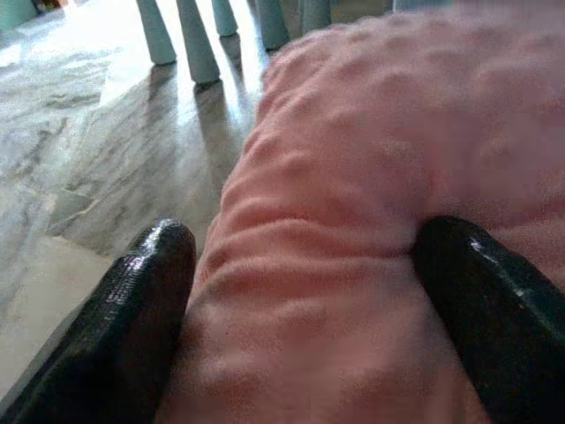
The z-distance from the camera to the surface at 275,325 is 7.7 cm.
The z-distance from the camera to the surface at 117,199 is 67.3 cm.
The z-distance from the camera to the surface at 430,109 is 10.7 cm.
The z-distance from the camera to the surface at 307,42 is 16.3 cm.
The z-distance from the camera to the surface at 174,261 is 8.4 cm.
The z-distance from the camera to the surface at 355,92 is 11.5 cm.
